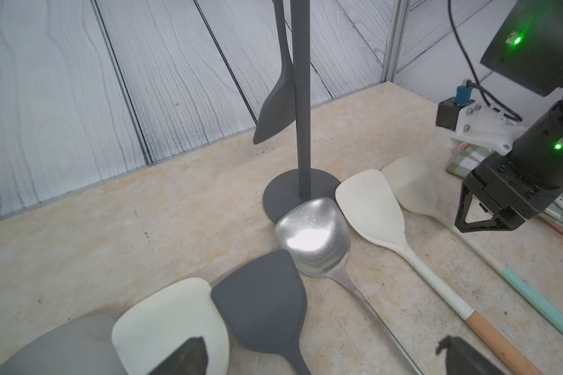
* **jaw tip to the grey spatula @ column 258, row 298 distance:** 7 in
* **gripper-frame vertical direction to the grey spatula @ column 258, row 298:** down
